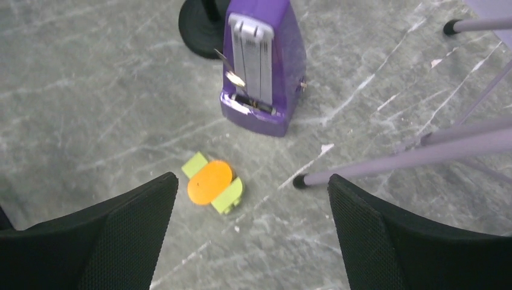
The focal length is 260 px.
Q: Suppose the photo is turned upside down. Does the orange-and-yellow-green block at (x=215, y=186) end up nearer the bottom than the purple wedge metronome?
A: no
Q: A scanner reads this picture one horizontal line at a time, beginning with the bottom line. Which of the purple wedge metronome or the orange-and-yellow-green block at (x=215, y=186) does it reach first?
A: the orange-and-yellow-green block
